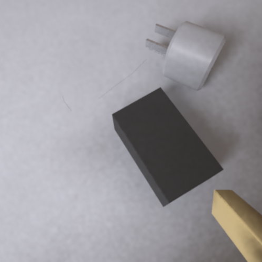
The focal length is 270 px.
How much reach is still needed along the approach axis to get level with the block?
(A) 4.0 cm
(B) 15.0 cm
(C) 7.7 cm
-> (A) 4.0 cm
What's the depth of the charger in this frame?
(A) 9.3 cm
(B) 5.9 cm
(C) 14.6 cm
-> (C) 14.6 cm
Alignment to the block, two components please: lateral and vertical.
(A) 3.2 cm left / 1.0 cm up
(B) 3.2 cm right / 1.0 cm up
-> (B) 3.2 cm right / 1.0 cm up
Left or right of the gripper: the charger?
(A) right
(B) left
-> (A) right
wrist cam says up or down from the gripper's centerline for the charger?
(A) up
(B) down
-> (A) up
